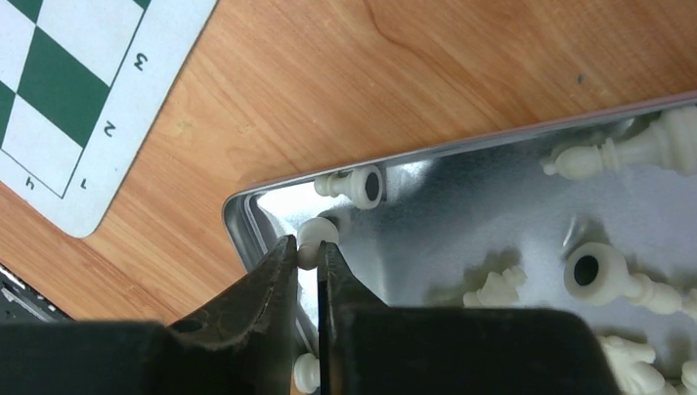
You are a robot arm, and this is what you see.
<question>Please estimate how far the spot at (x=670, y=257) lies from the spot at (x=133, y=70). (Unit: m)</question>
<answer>0.200 meters</answer>
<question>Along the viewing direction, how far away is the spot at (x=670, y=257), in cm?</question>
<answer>14.2 centimeters</answer>
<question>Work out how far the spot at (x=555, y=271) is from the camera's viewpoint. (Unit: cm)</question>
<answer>15.4 centimeters</answer>
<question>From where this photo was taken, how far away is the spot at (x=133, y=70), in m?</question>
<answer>0.156 meters</answer>
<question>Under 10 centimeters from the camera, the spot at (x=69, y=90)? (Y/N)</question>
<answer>N</answer>
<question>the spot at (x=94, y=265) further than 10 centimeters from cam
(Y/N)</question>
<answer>Y</answer>
